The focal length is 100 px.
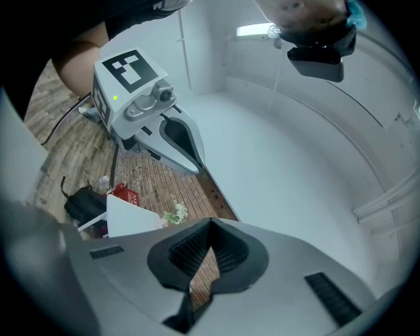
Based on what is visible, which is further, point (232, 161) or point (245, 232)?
point (232, 161)

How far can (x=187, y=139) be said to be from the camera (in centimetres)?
14.7

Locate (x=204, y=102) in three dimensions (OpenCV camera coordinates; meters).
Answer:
(-0.151, -1.513, 2.030)

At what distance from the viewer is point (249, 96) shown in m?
1.864

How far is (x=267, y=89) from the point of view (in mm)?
1431

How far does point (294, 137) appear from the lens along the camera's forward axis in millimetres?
1232

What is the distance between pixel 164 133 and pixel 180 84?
2.745 m

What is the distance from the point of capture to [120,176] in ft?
3.948

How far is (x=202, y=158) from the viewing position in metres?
0.148

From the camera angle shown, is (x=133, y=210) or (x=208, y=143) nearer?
(x=133, y=210)

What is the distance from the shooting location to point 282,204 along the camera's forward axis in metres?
0.765

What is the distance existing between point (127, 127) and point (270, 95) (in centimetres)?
223.9

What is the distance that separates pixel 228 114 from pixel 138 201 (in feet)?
6.289

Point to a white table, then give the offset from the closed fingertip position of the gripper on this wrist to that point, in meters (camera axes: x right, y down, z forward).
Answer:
[130, 215], offset (-0.526, 0.269, 0.410)

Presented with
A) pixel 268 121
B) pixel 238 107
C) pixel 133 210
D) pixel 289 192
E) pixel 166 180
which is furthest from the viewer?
pixel 238 107

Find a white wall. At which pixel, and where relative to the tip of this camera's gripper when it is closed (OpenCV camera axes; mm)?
(296,171), offset (980, -12, 823)

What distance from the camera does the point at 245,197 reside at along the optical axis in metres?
0.831

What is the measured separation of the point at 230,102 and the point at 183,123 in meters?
2.306

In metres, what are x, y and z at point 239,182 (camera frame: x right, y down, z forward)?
(0.272, 0.140, 0.910)
